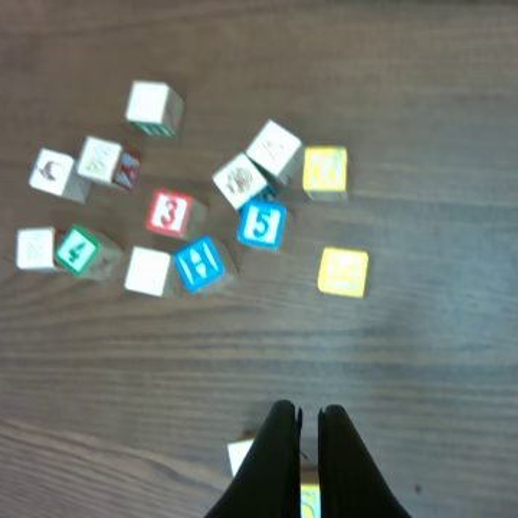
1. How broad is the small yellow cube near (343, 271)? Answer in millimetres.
31 mm
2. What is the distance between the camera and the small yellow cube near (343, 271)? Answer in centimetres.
31.2 cm
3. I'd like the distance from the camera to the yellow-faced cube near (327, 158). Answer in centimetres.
32.6 cm
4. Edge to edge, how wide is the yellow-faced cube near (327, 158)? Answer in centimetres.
2.9 cm
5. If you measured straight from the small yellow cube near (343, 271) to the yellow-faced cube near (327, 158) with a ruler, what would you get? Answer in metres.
0.080 m
